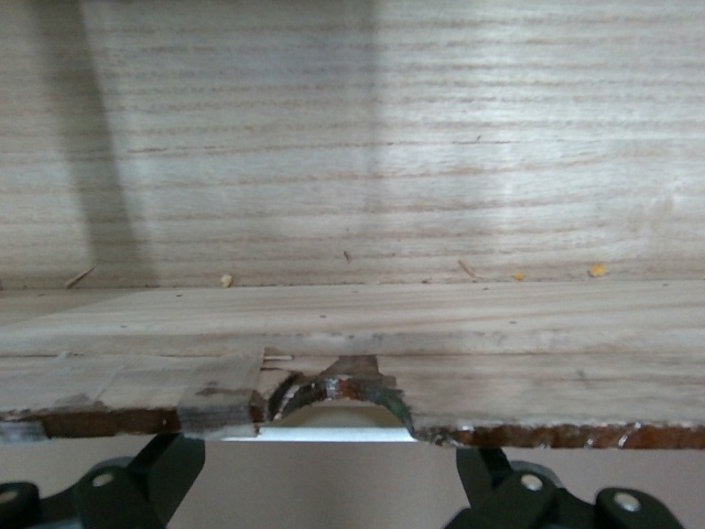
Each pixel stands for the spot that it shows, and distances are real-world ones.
### I'd like to know the distance between point <675, 446> and point <538, 193>.
90 mm

### I'd like to know the distance between point <421, 36> and point <563, 140>.
62 mm

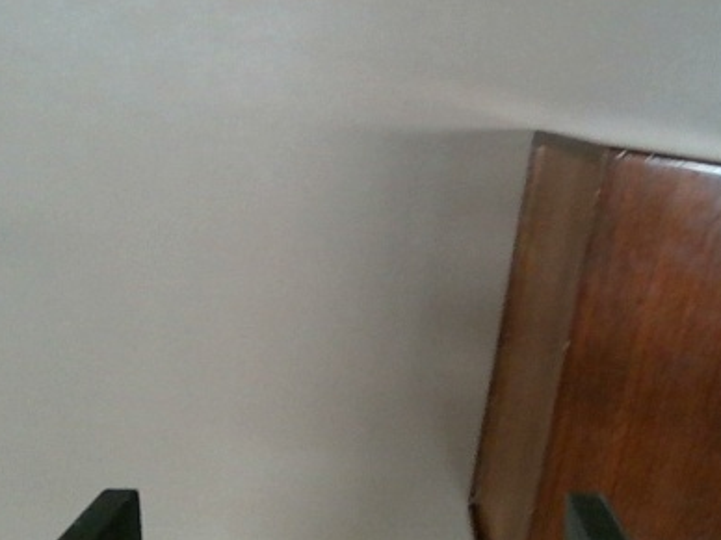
### I'd like to know the distance between point <49, 513> and point <26, 136>.
350 mm

### I'd like to know the distance between point <530, 21> and point <43, 394>.
535 mm

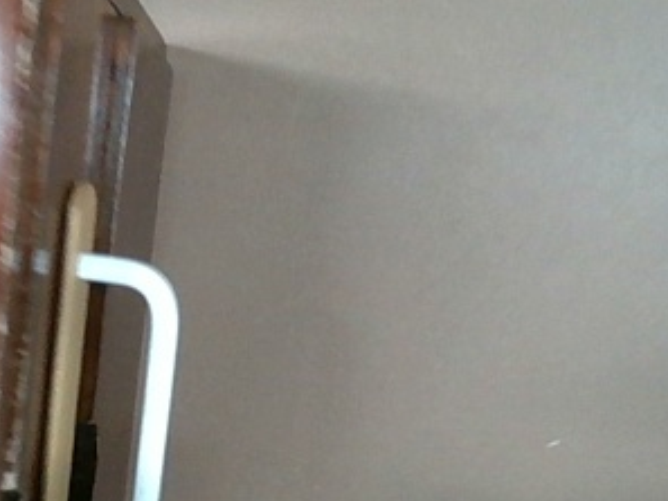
### I'd like to know the distance between point <142, 64> and point <511, 230>.
186 mm

### I'd like to know the distance between point <113, 3> and point <264, 468>.
233 mm

